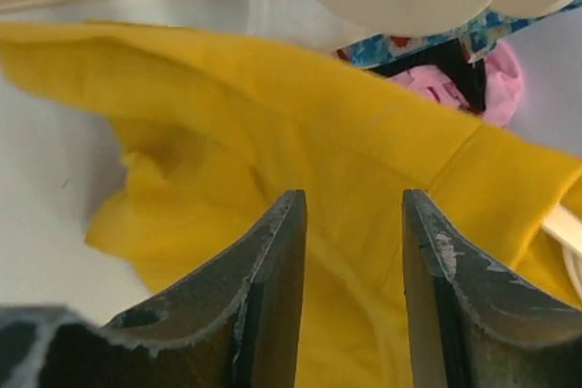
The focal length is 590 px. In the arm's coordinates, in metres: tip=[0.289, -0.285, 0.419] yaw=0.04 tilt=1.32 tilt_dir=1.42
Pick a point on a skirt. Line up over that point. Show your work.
Skirt: pixel (320, 125)
Where the gripper would land: (48, 303)
Offset right in the picture ≈ 0.035 m
Offset up in the picture ≈ 0.052 m
Picture right, in the arm's axes = (cos(yaw), sin(yaw)) = (cos(0.04), sin(0.04)) = (0.999, 0.040)
Picture up, in the arm's axes = (-sin(yaw), cos(yaw)) = (-0.040, 0.999)
Move = offset right × picture right + offset up × picture up = 0.035 × (0.999, 0.040) + 0.052 × (-0.040, 0.999) = (0.033, 0.053) m
New position = tip + move = (0.289, -0.285) + (0.033, 0.053) = (0.322, -0.232) m
Distance to move = √(0.033² + 0.053²) = 0.062 m
Lined up to begin with (within 0.02 m)? 0.062 ≥ 0.02, so no
